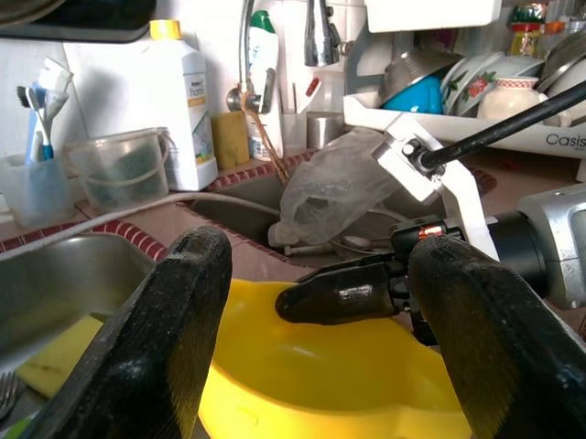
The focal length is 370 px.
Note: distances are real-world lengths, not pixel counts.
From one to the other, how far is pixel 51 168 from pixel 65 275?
0.416ft

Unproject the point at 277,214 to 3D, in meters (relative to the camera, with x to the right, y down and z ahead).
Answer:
(-0.034, -0.005, 0.662)

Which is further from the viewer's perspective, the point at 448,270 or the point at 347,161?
the point at 347,161

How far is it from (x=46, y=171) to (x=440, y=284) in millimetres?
472

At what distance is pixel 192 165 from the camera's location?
1.706 ft

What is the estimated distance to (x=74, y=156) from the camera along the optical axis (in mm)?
420

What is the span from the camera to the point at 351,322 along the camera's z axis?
205 millimetres

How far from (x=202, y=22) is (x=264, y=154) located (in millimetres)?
231

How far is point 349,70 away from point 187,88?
413 mm

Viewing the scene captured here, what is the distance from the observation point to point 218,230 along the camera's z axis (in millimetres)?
102

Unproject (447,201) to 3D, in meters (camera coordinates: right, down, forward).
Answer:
(0.078, -0.008, 0.193)

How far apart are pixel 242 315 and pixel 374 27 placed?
2.095 ft

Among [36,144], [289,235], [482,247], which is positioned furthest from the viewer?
[289,235]

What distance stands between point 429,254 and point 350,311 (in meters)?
0.114

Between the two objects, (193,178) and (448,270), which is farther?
(193,178)

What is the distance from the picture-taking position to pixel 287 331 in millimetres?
222

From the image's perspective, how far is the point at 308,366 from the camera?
21.1 centimetres

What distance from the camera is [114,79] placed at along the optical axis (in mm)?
510

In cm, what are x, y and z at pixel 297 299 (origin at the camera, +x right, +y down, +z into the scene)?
(0.0, 4.7, 21.1)

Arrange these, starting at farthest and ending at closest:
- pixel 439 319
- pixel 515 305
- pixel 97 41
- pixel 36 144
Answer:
pixel 97 41
pixel 36 144
pixel 439 319
pixel 515 305

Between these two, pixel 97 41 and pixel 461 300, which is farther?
pixel 97 41

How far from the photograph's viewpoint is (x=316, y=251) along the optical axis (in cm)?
63.2

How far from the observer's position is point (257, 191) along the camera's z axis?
63.4cm
